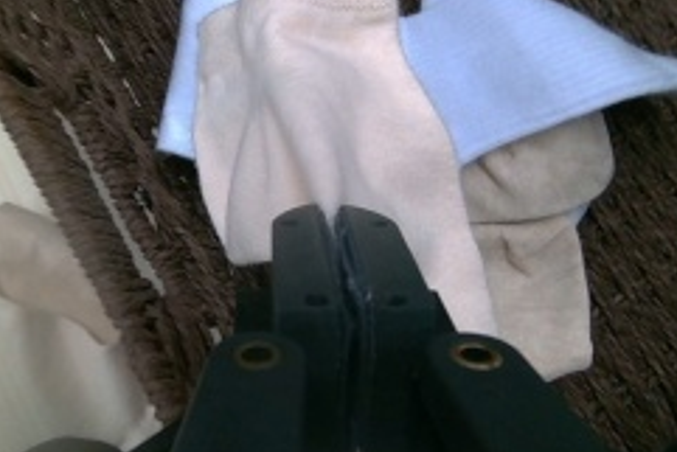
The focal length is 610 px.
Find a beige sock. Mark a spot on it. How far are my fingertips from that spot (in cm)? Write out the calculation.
Where the fingertips would meet: at (322, 254), depth ≈ 11.2 cm
Beige sock: at (540, 175), depth ≈ 22.0 cm
Ahead = object depth - fingertip depth = 22.0 - 11.2 = 10.8 cm
Right of the fingertips ≈ 8.8 cm
Down from the fingertips ≈ -2.2 cm
Distance = √(ahead² + right² + down²) = √(10.8² + 8.8² + (-2.2)²) = 14.1 cm
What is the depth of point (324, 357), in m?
0.08
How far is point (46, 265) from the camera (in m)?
0.26
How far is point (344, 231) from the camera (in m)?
0.11
